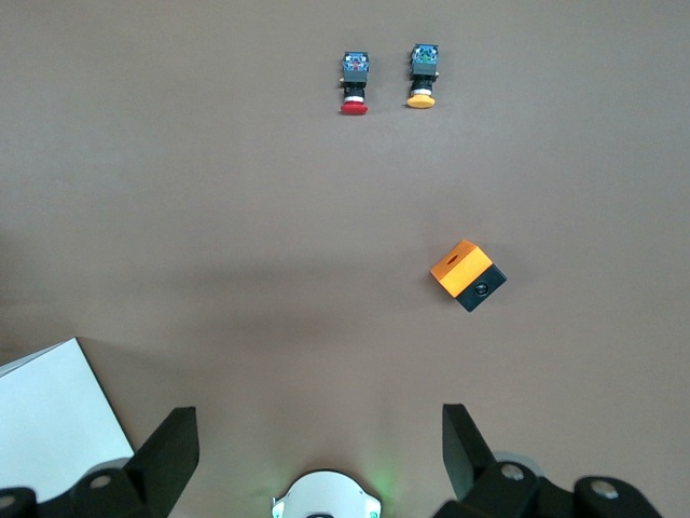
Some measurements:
Input: Work out how far the spot at pixel 590,282 is from the camera's viewpoint. Tell me briefly.
Output: I'd estimate 650 millimetres.
Input: Estimate the camera's range to the spot at pixel 112,386. Tell me briefly.
Output: Approximately 698 millimetres.
Input: What's the camera depth reading for the spot at pixel 73,91? Tell me briefly.
Output: Roughly 612 millimetres.
Input: Checking: how far is the spot at pixel 595,67 from my camera right now? Tell me briefly.
Output: Roughly 591 millimetres.
Input: Please report the distance between the lens and the spot at pixel 196,194. Tell me briefly.
Output: 637 millimetres, roughly.
